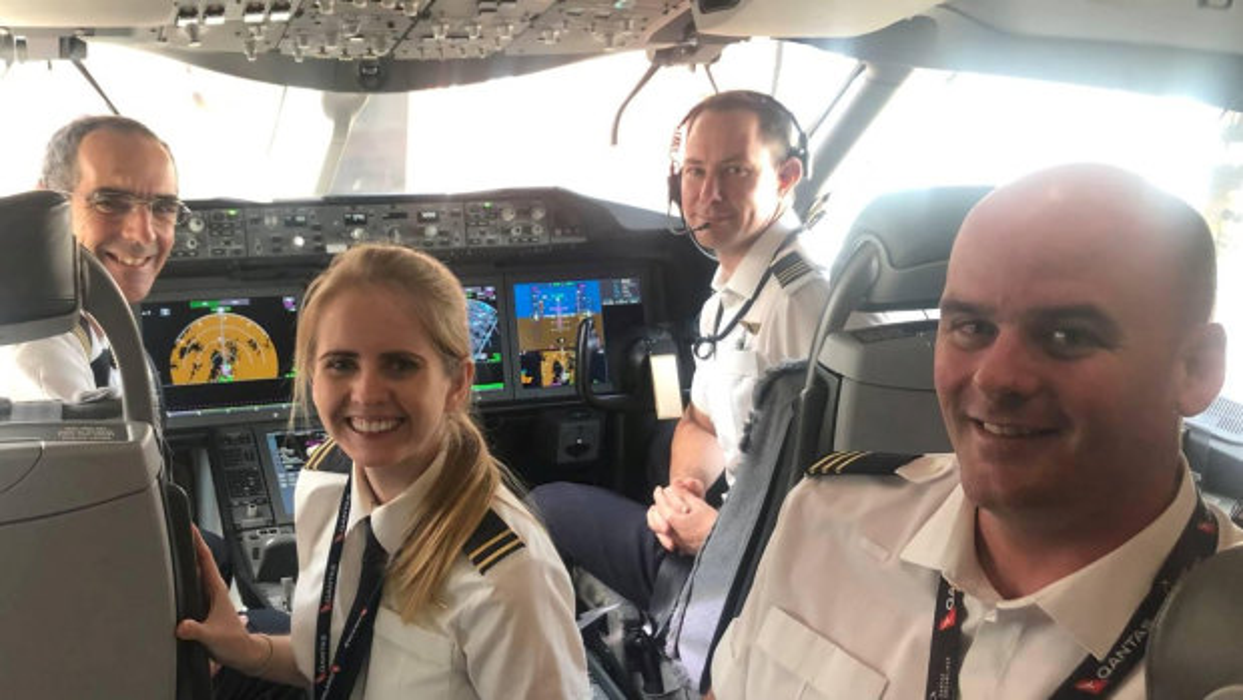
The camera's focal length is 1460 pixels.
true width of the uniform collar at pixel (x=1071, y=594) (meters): 0.2
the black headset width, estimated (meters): 0.2
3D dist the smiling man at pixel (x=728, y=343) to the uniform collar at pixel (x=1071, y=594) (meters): 1.0
